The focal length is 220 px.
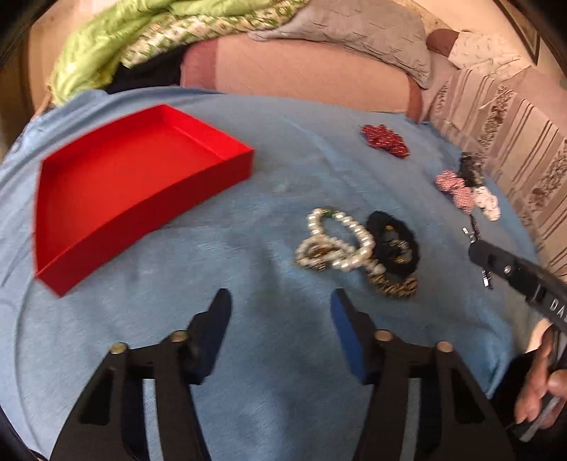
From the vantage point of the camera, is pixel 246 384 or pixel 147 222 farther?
pixel 147 222

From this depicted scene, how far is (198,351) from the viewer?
0.07 m

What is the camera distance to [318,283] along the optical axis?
159mm

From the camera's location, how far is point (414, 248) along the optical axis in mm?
177

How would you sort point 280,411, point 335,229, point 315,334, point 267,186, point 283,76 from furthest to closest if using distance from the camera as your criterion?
point 283,76 → point 267,186 → point 335,229 → point 315,334 → point 280,411

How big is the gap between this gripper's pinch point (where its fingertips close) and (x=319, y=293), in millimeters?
36

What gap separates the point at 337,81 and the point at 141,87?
56.1cm

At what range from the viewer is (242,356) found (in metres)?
0.12

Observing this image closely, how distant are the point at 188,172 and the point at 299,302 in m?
0.18

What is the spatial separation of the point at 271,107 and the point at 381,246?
1.240 feet

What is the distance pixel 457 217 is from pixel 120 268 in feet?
1.46

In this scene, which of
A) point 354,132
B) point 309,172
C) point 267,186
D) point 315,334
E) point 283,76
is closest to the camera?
point 315,334

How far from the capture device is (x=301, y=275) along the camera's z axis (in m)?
0.16

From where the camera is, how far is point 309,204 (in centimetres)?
22.1

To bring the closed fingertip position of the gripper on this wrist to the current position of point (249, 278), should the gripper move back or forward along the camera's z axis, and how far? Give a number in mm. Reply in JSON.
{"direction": "forward", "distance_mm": 24}

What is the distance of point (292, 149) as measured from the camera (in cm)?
29.1

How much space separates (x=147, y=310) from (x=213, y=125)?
300 millimetres

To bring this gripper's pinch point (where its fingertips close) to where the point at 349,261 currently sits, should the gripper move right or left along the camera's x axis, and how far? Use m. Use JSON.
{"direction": "right", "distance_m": 0.053}

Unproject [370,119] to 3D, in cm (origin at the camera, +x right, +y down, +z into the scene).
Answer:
(23.4, -30.9, 47.9)

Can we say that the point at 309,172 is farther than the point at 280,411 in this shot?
Yes

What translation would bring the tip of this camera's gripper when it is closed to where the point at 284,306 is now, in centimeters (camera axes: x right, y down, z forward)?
(0.2, 1.3, 1.4)

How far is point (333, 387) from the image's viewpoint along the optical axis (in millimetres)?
112

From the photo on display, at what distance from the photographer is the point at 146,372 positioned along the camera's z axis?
0.06m

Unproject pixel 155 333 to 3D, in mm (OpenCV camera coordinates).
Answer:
(-82, 63, 115)

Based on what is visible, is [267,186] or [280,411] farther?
[267,186]

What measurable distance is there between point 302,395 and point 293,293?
0.07 m

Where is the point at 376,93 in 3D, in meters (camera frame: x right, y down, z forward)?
(0.300, -0.457, 0.536)
